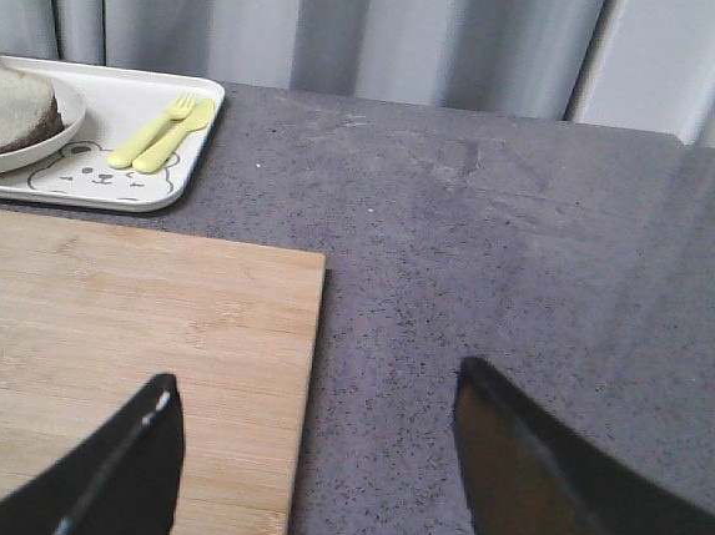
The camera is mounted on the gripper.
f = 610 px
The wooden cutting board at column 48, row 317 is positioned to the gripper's left.
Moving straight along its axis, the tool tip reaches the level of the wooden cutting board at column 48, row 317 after 22.4 centimeters.
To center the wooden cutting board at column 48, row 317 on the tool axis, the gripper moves 15.9 centimeters left and 9.6 centimeters down.
